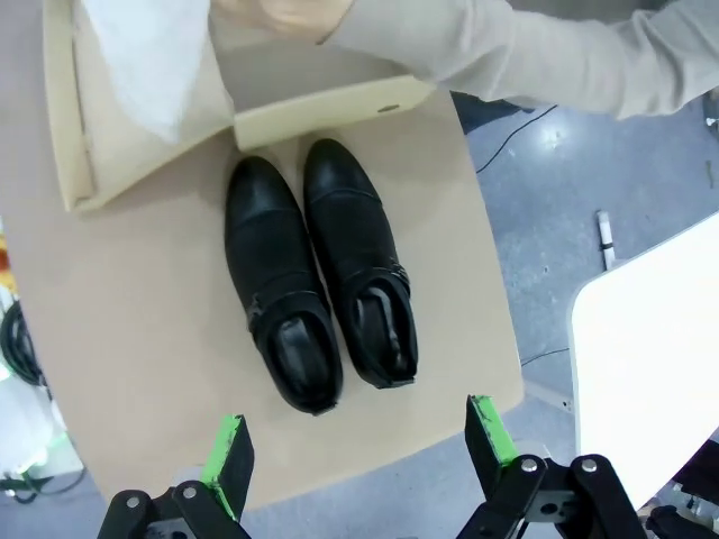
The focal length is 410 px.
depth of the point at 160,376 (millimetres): 423
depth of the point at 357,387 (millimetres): 474
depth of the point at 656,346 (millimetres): 600
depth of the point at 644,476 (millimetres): 631
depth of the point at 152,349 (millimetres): 420
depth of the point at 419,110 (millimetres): 472
